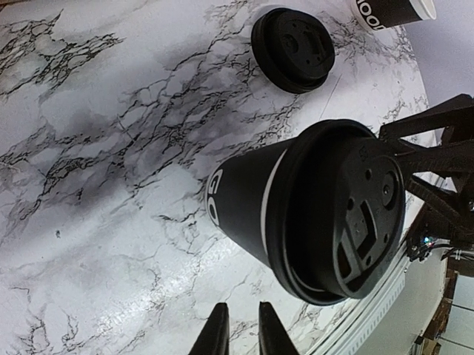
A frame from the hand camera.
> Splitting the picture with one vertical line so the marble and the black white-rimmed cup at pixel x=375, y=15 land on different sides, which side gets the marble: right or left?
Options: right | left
left
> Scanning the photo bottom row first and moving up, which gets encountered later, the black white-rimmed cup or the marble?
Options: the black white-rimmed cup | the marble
the black white-rimmed cup
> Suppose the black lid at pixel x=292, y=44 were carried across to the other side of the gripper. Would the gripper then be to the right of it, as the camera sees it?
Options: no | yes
yes
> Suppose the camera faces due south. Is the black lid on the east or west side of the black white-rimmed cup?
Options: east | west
east
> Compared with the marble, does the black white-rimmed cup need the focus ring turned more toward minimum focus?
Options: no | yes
no
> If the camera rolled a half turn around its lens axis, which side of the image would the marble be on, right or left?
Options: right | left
right
